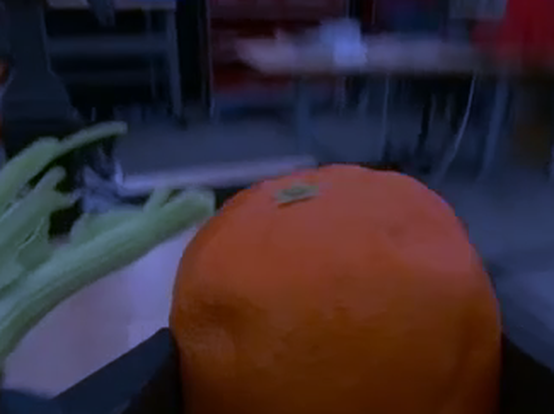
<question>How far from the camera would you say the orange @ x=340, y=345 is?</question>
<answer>0.082 m</answer>
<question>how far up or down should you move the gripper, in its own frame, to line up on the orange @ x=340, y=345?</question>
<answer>up: 0.014 m</answer>
